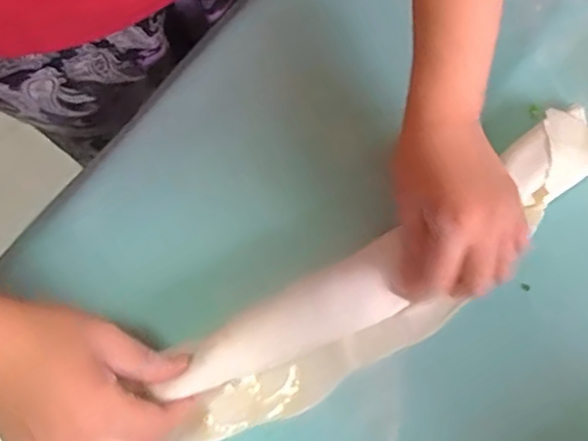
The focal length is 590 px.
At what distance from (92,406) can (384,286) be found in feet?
0.596

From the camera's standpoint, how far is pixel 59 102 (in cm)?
49.5

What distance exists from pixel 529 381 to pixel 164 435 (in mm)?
251

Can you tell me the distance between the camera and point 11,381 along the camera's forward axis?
355 millimetres

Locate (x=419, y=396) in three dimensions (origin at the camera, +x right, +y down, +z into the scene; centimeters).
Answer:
(9.6, 12.8, 45.1)

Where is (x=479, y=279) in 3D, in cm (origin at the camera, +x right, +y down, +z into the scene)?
(11.9, 3.7, 37.0)

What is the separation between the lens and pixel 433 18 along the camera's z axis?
32.7 cm

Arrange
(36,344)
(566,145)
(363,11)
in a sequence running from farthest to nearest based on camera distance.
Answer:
(363,11) > (566,145) > (36,344)

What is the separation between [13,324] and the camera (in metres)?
0.354

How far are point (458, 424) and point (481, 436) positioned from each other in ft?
0.058

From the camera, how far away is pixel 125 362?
0.388 metres

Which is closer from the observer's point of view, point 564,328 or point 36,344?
point 36,344

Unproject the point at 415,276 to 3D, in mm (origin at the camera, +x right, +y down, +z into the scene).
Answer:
(80, 35, 382)

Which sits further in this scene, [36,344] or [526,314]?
[526,314]

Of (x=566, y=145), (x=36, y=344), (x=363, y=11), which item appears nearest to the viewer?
(x=36, y=344)

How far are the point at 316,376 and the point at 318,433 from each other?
0.039 meters

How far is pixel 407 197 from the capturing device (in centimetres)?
38.3

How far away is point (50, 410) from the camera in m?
0.352

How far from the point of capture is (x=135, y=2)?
16.24 inches

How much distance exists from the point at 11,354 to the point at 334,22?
0.358 m

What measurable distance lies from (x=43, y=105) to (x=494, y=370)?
408 mm

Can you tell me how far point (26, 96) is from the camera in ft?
1.570
